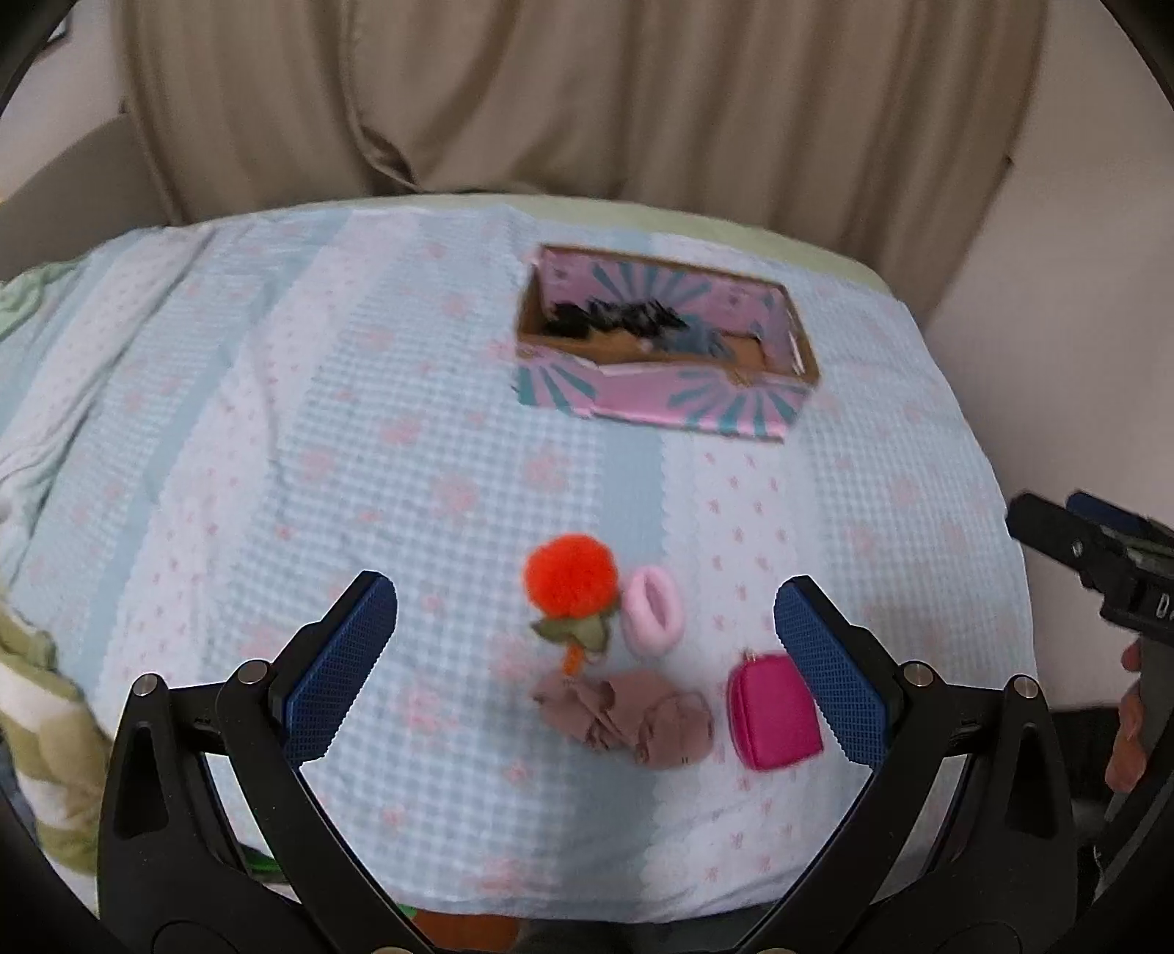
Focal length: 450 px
Q: Would the orange pompom at x=572, y=577 make it through a 1 inch-wide passage?
A: No
Q: How far back from the lens is the orange pompom at x=572, y=577 in inches?
A: 14.0 inches
